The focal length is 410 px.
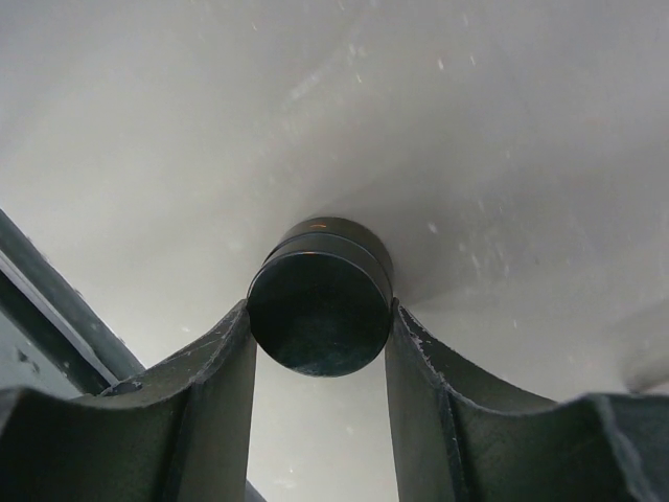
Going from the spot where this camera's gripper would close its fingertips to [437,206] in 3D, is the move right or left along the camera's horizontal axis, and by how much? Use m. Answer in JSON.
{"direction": "right", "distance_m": 0.038}

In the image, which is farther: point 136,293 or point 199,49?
point 136,293

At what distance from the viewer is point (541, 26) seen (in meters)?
0.11

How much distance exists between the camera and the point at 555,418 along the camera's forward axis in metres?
0.04

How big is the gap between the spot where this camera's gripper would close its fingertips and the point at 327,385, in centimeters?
4.3

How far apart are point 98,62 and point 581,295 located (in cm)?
18.3

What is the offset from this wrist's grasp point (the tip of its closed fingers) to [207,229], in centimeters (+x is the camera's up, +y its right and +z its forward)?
(2.9, -4.4, 0.5)

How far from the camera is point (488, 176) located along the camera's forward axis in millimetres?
131

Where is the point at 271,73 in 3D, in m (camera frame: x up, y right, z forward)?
(0.057, -0.020, 0.129)

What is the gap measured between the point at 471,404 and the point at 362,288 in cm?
6.1

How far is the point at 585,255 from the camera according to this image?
136mm

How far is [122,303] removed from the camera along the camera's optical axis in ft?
0.57

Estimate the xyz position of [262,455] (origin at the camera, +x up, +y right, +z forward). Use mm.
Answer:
(-97, -35, 197)

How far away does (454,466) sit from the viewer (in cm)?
6.4

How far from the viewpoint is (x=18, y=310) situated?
0.616ft

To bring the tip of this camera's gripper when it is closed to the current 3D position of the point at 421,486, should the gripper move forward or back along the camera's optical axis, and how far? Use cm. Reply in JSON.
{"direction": "back", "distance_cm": 6.3}

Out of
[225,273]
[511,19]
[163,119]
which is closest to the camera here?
[511,19]

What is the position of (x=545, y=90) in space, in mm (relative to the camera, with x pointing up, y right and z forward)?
(48, 62, 119)

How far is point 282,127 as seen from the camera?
5.30 inches

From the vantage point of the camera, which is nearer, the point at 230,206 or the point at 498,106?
the point at 498,106

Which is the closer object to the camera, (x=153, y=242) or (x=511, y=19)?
(x=511, y=19)

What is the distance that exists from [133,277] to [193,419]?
11.8cm

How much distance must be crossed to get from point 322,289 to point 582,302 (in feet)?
0.31

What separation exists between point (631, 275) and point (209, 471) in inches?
5.58

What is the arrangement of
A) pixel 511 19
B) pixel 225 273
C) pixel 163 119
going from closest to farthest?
pixel 511 19, pixel 163 119, pixel 225 273

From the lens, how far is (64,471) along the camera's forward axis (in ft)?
0.13

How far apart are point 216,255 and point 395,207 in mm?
70
